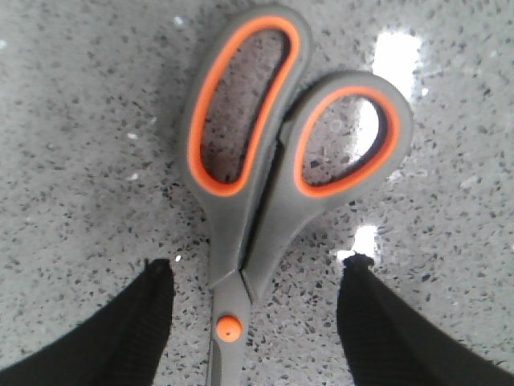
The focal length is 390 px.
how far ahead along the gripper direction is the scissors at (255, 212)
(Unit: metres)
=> 0.041
